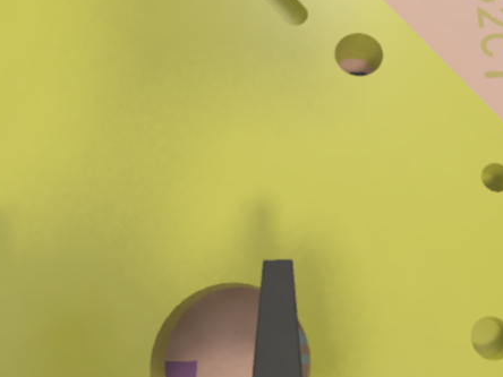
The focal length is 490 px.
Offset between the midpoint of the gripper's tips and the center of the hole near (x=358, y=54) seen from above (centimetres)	9
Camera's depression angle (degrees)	73
